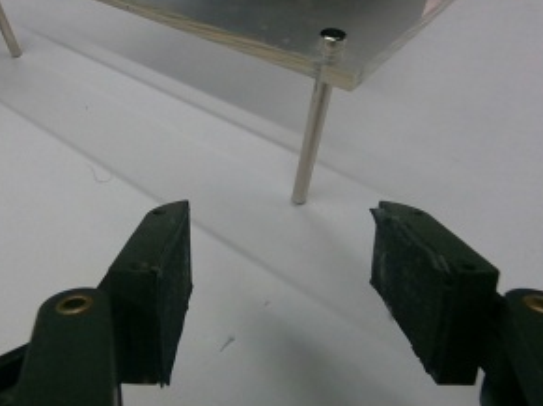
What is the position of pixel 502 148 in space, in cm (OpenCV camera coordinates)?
(9.9, -2.4, 17.9)

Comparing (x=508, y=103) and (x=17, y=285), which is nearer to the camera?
(x=17, y=285)

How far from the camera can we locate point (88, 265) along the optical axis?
154 millimetres

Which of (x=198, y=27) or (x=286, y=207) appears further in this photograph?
(x=286, y=207)

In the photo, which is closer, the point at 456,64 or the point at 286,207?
the point at 286,207

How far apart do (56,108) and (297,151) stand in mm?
133

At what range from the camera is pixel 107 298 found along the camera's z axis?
0.209ft

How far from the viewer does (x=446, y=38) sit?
0.227 m

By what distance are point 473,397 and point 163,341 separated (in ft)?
0.326

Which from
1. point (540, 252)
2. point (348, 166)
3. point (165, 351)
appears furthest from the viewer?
point (348, 166)

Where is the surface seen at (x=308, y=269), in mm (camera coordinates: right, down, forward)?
(13, 24, 149)

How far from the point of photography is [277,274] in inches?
5.83

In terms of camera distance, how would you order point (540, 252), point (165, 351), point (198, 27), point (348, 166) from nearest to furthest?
point (165, 351)
point (198, 27)
point (540, 252)
point (348, 166)

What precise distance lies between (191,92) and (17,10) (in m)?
0.175

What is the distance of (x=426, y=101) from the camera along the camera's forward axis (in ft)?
0.653

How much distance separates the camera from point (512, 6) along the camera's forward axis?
241 mm

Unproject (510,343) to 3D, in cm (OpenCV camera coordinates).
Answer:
(3.6, 2.1, 6.2)

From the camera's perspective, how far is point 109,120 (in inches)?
8.02

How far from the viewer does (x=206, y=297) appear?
144 mm

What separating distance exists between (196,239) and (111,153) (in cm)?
6.8

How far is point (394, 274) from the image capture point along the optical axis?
9.0 cm

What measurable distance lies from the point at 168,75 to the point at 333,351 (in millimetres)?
169

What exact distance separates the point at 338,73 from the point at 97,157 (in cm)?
12.8
